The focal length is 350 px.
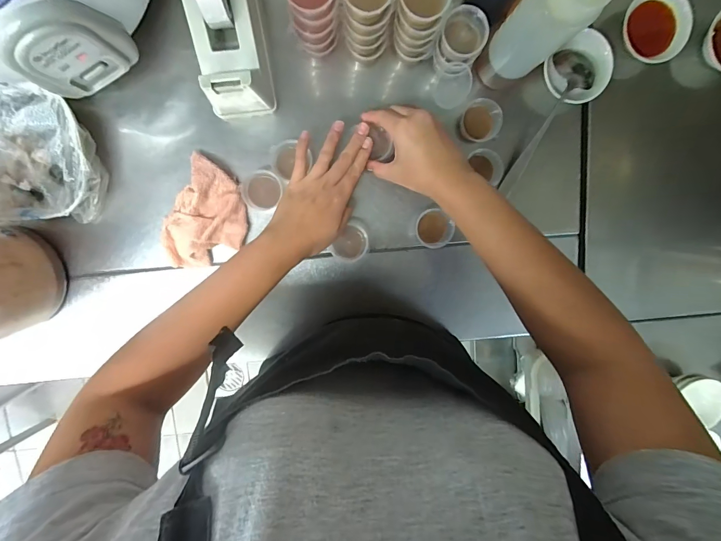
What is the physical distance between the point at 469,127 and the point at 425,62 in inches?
4.04

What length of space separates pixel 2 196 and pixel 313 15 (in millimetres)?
420

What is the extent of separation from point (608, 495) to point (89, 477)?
33.6 centimetres

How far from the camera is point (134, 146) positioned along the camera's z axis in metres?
0.461

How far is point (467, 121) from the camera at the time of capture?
46.0 cm

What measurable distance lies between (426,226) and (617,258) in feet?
3.989

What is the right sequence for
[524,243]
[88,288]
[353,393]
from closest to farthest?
1. [353,393]
2. [524,243]
3. [88,288]

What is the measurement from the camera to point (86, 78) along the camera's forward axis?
0.377 metres

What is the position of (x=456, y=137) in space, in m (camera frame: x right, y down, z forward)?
(0.132, -0.183, 0.481)

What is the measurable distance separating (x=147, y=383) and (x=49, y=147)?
1.030 feet

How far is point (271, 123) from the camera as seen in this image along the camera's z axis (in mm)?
477

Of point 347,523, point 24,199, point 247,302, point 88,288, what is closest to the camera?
point 347,523

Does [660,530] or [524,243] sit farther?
[524,243]

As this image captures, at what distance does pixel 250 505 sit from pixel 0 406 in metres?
1.256

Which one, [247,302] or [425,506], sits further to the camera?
[247,302]

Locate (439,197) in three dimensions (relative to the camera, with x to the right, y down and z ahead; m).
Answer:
(0.084, -0.078, 0.373)

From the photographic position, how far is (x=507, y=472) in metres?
0.190

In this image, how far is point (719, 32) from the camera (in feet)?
1.530

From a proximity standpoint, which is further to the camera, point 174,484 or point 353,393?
point 353,393

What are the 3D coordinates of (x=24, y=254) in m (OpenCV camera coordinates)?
(-0.394, -0.019, 0.410)

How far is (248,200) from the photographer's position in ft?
1.517

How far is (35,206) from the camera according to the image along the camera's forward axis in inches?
16.89

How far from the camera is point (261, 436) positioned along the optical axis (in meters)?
0.201
